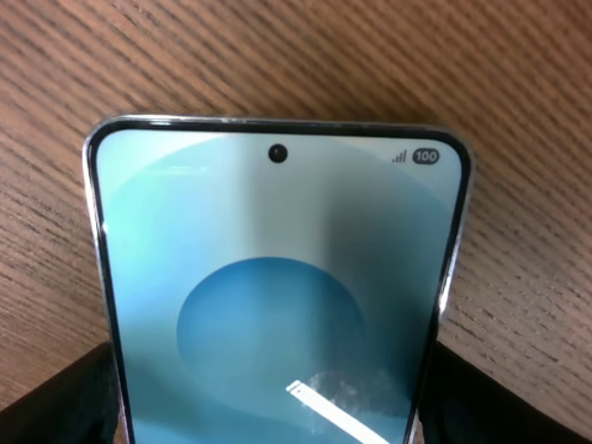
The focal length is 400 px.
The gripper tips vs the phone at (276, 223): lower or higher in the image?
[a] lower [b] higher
[a] lower
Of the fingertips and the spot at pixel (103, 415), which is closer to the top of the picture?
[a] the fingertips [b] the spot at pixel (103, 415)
[a] the fingertips
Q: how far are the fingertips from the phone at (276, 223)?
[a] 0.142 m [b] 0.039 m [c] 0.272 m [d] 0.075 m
[b] 0.039 m
